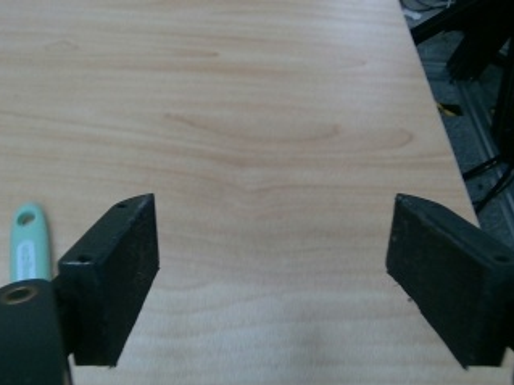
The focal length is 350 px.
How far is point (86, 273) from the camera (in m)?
0.064
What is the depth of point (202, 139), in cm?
18.8
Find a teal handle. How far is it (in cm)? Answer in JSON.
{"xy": [29, 244], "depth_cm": 14.7}
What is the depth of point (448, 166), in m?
0.186
